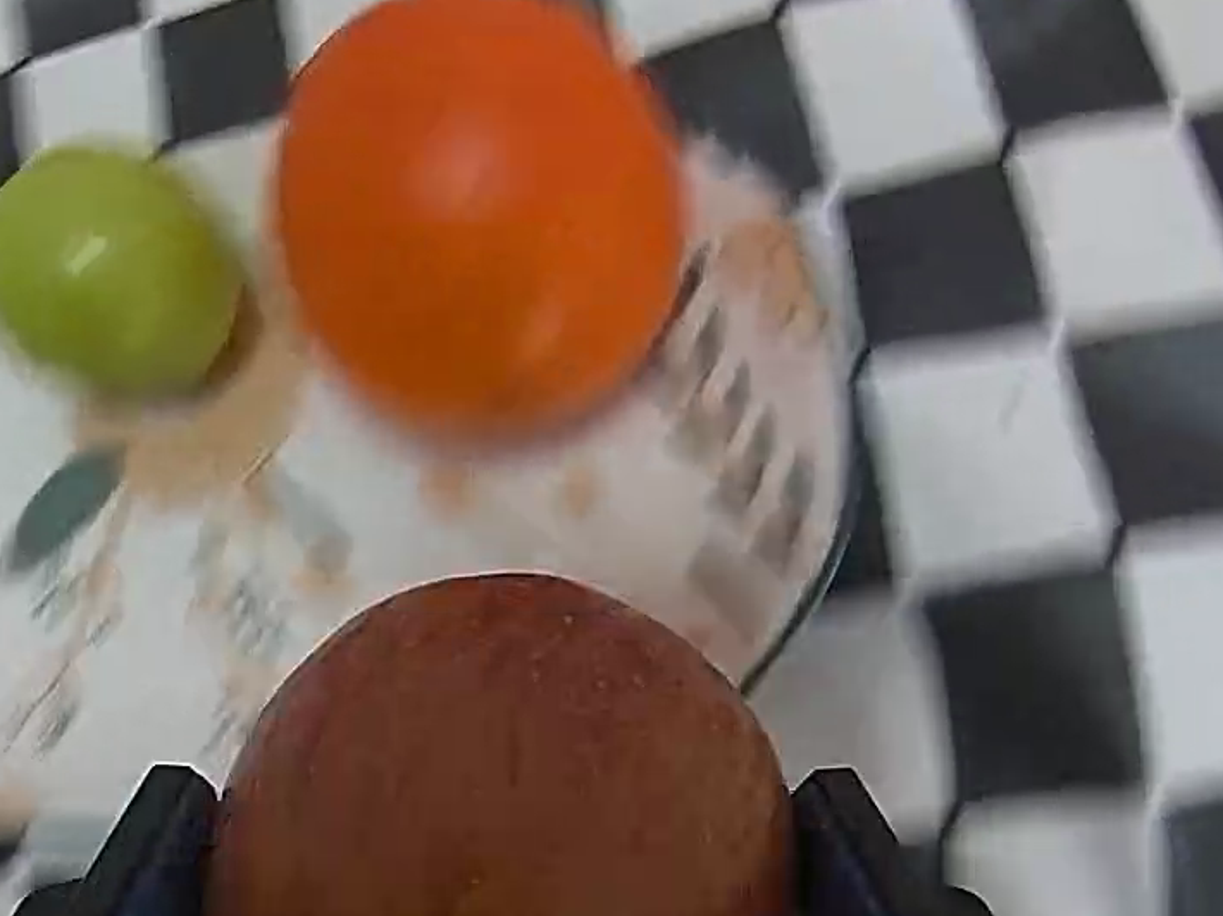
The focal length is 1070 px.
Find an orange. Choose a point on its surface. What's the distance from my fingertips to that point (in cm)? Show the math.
Where the fingertips would meet: pixel (504, 800), depth: about 12.9 cm
Orange: pixel (483, 222), depth: about 16.0 cm
Ahead = object depth - fingertip depth = 16.0 - 12.9 = 3.1 cm
Right of the fingertips: about -0.3 cm
Down from the fingertips: about -8.1 cm
Total distance = sqrt(ahead^2 + right^2 + down^2) = sqrt(3.1^2 + (-0.3)^2 + (-8.1)^2) = 8.7 cm
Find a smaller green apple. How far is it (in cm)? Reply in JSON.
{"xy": [109, 269], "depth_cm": 19.6}
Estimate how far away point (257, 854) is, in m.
0.094
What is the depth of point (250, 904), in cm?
9.3
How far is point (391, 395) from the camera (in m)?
0.178
